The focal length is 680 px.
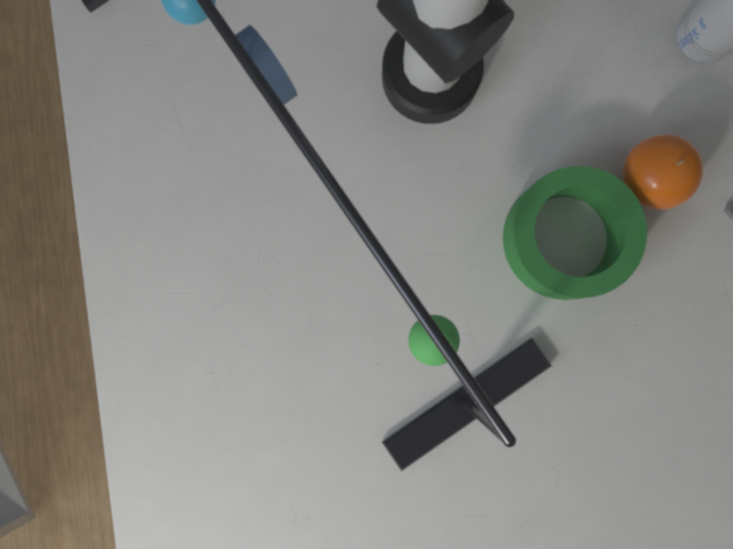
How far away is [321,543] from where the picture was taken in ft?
1.958

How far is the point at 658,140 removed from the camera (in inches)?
22.43

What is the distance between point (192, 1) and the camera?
52.4 cm

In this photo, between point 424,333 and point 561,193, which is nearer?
point 424,333

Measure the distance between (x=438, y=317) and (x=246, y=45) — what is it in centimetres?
22.2

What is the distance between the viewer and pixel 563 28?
0.628m

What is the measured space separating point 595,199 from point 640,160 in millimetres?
48

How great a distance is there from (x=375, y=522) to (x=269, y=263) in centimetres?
24.6

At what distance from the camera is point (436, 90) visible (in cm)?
58.2

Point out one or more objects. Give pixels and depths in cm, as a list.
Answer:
- ball [426, 346]: 46.2 cm

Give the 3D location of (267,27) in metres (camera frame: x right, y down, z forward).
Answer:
(-0.092, -0.228, 0.631)

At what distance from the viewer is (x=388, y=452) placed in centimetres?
59.1

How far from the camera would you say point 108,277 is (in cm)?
61.6

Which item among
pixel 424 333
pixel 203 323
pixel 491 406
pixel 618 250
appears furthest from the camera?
pixel 203 323

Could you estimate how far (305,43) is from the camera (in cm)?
62.9

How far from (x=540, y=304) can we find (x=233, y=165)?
0.997ft

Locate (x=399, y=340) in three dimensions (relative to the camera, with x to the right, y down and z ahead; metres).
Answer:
(0.030, 0.059, 0.609)

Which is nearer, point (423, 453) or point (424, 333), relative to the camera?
point (424, 333)
